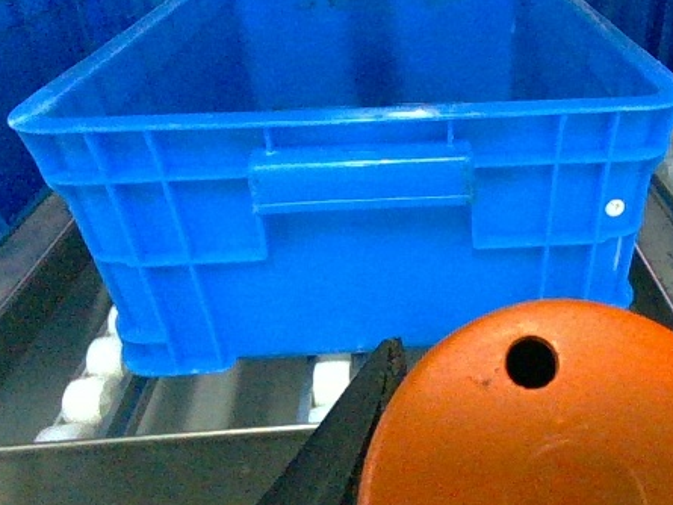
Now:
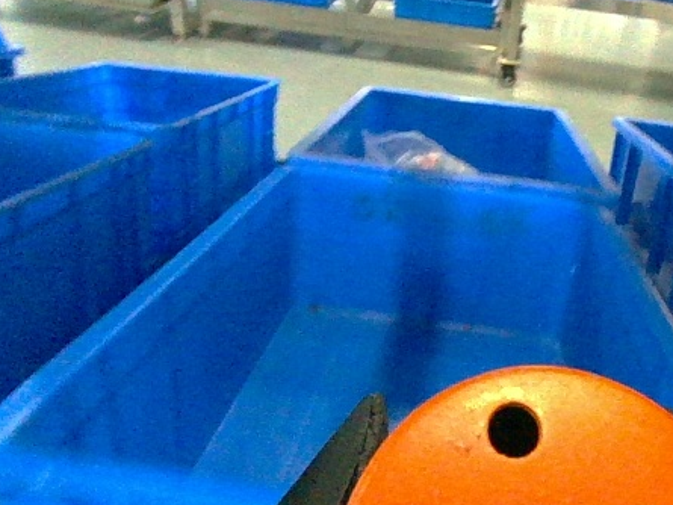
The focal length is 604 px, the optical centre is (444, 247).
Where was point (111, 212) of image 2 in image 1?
[58, 36]
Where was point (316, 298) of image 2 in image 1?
[278, 100]
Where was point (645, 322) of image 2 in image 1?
[574, 16]
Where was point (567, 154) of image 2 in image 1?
out of view
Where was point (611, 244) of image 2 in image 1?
out of view
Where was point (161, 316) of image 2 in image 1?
[138, 64]
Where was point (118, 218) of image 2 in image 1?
[67, 43]
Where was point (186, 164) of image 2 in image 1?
out of view
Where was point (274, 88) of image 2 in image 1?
out of view
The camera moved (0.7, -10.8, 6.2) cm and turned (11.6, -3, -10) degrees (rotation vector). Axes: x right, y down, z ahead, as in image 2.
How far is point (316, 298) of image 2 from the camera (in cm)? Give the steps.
In image 1: (278, 100)
Lens distortion: small
With the camera's turn undone = (278, 100) rotated by (-11.6, 3, 10) degrees = (332, 203)
Parallax in y = 203 - 298 = -95 px
Pixels from centre = 203 - 247 = -44 px
Depth = (focal length * move down - pixels from centre * move ahead) / parallax = (604 * (-10.8) - (-44) * 6.2) / (-95) = (-6523.2 - (-272.8)) / (-95) = -6250.4 / (-95) = 65.8 cm
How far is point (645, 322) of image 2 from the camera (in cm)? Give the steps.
In image 1: (574, 16)
Lens distortion: small
With the camera's turn undone = (574, 16) rotated by (-11.6, 3, 10) degrees = (627, 172)
Parallax in y = 172 - 322 = -150 px
Pixels from centre = 172 - 247 = -75 px
Depth = (focal length * move down - pixels from centre * move ahead) / parallax = (604 * (-10.8) - (-75) * 6.2) / (-150) = (-6523.2 - (-465)) / (-150) = -6058.2 / (-150) = 40.4 cm
